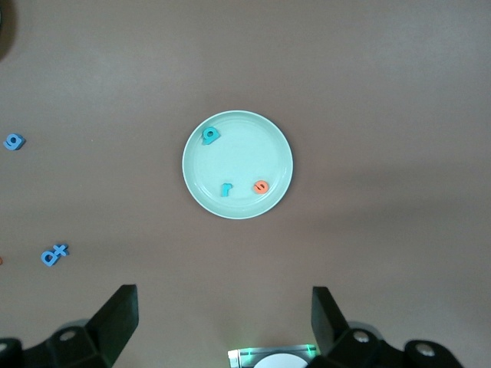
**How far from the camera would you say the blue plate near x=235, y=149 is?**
54.7 centimetres

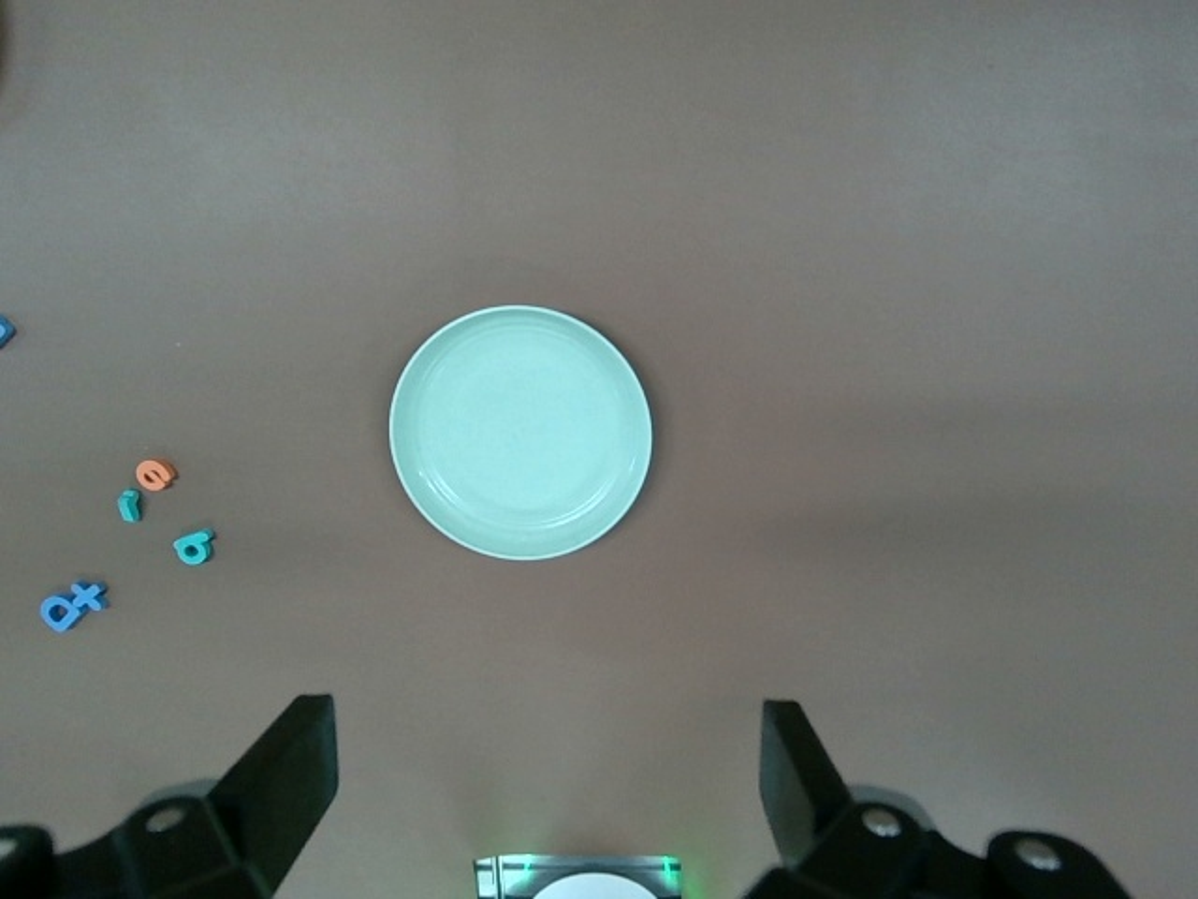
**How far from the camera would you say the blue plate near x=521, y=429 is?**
56.8 centimetres

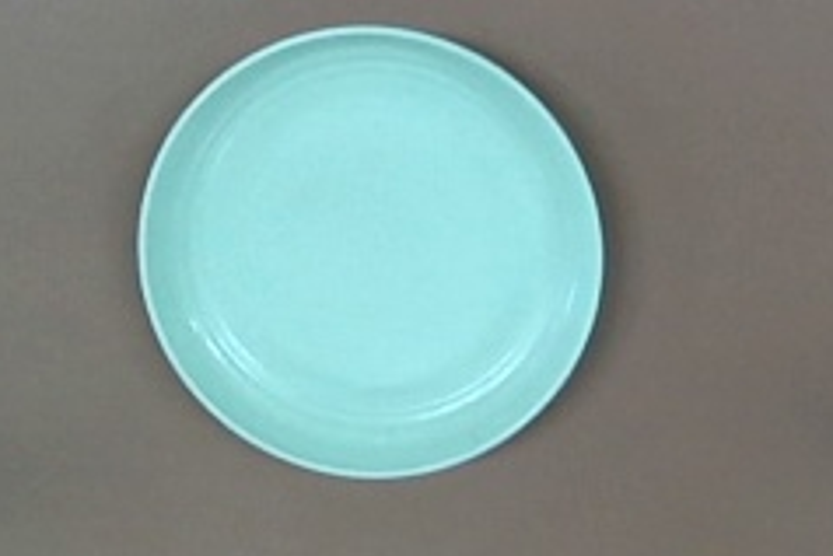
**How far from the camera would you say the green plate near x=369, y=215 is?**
59.6 centimetres

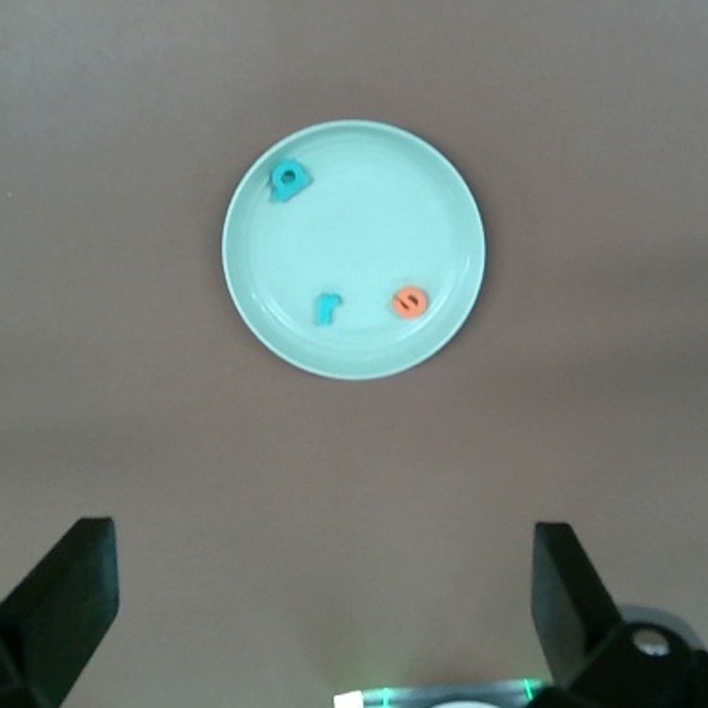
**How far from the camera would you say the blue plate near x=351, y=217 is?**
55.2 centimetres

